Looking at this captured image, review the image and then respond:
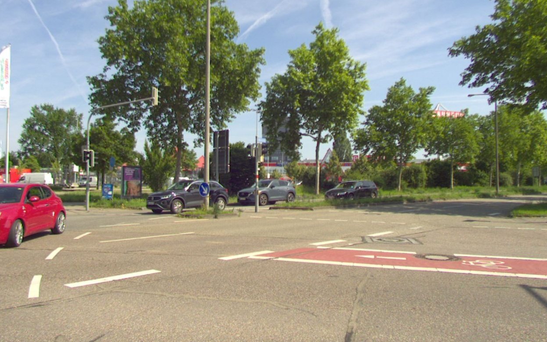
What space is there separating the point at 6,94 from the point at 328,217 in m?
28.9

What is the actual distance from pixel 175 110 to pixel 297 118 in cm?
1252

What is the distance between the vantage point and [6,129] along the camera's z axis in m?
33.3

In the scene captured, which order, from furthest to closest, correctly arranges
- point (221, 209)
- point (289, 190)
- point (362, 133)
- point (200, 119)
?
point (362, 133)
point (200, 119)
point (289, 190)
point (221, 209)

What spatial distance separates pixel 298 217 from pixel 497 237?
771 centimetres

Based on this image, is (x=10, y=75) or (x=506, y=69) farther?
(x=10, y=75)

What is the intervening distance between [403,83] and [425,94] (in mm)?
2509

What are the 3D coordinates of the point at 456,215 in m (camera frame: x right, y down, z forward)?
(8.32, 1.97, 20.86)

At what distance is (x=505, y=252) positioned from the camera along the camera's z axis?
384 inches

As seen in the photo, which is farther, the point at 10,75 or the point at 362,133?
the point at 362,133

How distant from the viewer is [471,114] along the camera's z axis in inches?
2373

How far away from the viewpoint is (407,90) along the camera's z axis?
157 feet

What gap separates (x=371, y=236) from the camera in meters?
12.6

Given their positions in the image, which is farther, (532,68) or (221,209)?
(532,68)

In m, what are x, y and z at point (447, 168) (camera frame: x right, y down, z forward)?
(27.90, -0.50, 73.26)

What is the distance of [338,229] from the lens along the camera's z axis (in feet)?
46.9

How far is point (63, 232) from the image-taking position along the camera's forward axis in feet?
40.2

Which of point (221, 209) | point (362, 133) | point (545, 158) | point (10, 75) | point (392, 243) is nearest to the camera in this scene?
point (392, 243)

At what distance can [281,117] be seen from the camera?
120 ft

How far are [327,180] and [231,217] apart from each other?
3639cm

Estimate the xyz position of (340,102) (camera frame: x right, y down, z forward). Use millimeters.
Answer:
(5255, -5279, 34978)

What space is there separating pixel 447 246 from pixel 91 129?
113ft

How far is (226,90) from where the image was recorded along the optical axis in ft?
88.7
